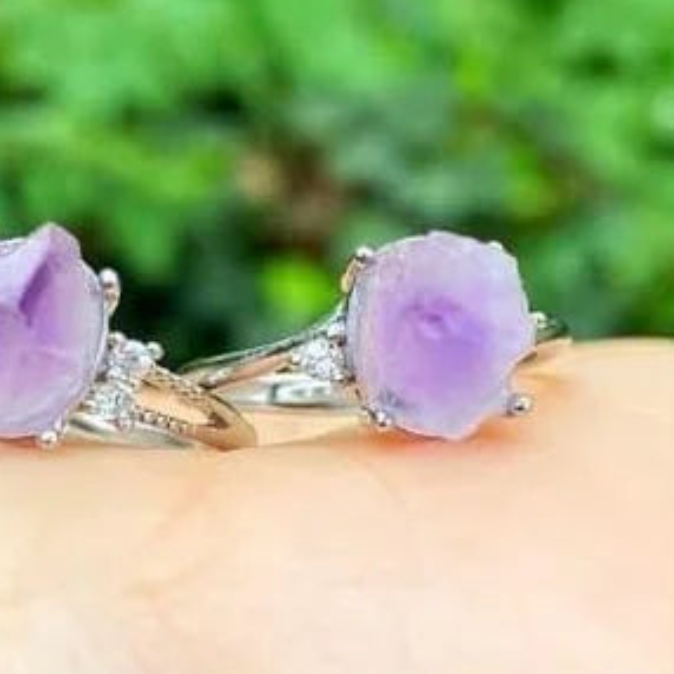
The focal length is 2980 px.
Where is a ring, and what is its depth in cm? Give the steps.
Location: (404, 340)
Edge pixels: (187, 375), (562, 321)
Apparent size = √((562 − 187)² + (375 − 321)²) = 379 px
Physical size ≈ 1.7 cm
Distance from the camera = focal length × physical size ÷ apparent size = 2980 × 1.7 ÷ 379 = 13.4 cm
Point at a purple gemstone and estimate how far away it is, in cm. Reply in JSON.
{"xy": [20, 335], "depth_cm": 12.9}
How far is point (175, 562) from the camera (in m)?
0.12
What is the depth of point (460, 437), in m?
0.13
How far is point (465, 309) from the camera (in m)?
0.13
